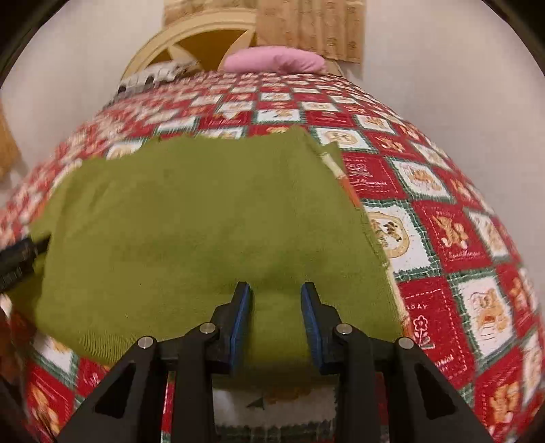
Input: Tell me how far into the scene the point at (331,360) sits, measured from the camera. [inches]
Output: 2.5 inches
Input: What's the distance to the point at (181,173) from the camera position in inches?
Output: 7.9 inches
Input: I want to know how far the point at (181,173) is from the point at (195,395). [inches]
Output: 8.2 inches
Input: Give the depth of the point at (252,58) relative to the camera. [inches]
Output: 31.2 inches
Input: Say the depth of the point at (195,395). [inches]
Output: 1.8 inches
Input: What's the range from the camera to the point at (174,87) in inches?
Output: 29.6 inches
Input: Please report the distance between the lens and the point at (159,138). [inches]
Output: 10.7 inches
